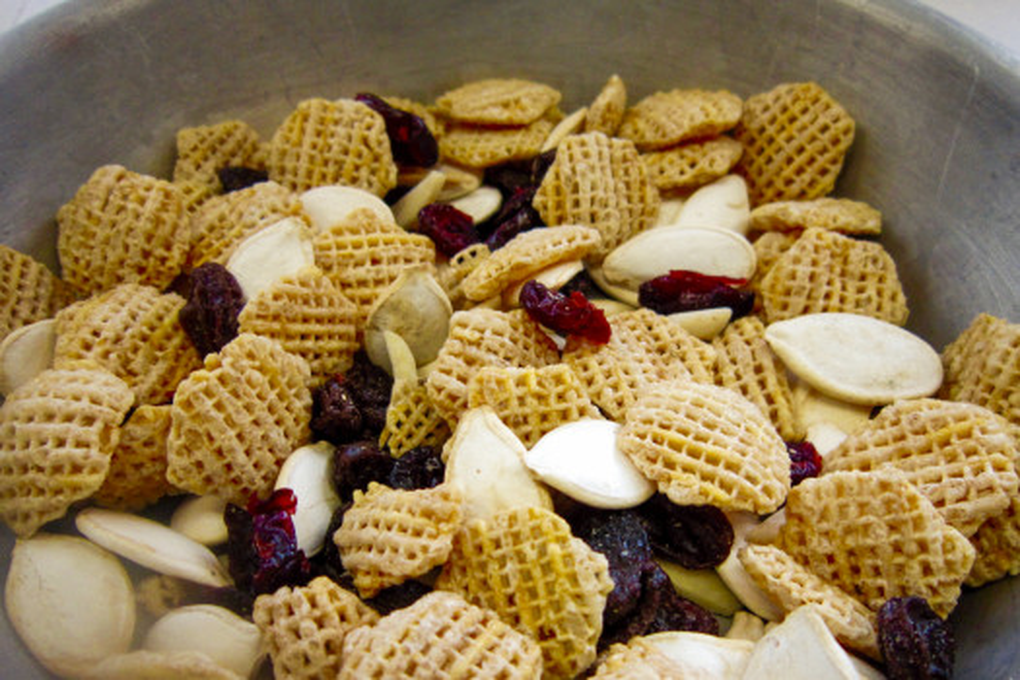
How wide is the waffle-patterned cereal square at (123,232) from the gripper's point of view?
18 millimeters, roughly.
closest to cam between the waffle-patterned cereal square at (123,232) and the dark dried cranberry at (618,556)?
It's the dark dried cranberry.
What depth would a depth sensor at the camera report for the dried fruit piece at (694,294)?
The depth is 168 millimeters.
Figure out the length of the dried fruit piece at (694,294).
That's around 16 millimeters.
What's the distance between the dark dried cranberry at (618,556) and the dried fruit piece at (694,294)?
Roughly 44 millimeters.
